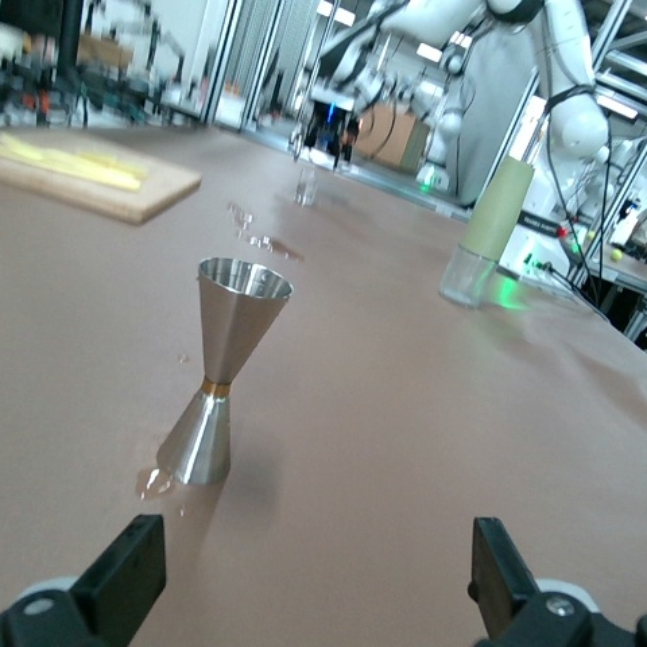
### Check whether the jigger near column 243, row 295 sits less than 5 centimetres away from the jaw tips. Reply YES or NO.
NO

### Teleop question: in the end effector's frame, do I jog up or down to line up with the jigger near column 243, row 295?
up

